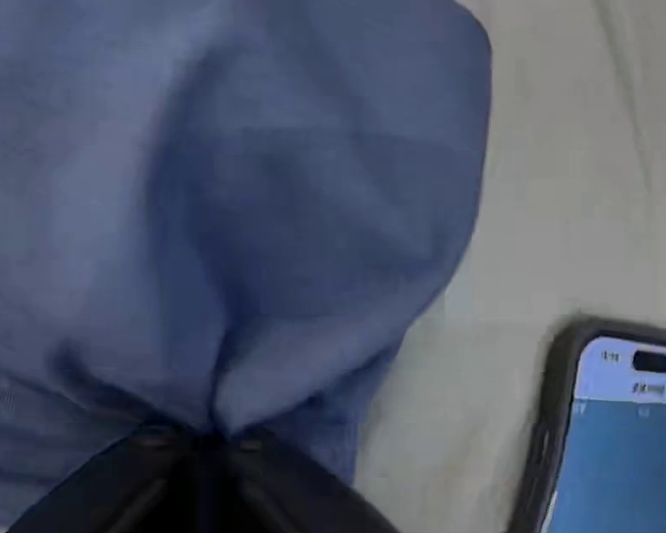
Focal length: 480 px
the point at 424,135 depth from viewpoint	0.119m
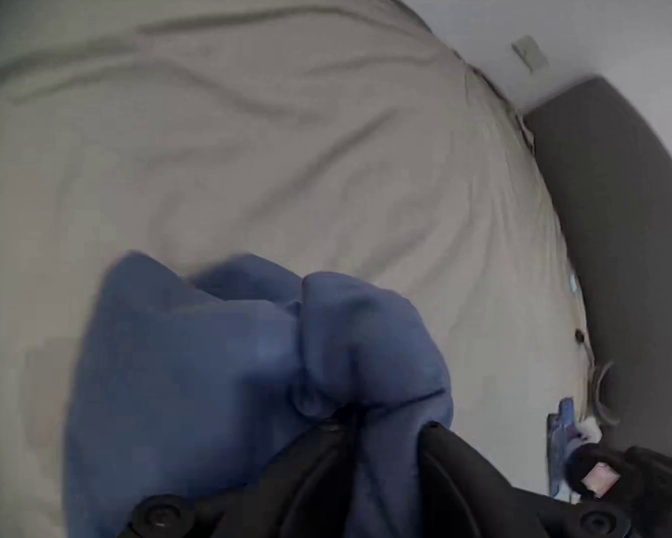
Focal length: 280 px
the point at 172,98 depth from viewpoint	0.171m
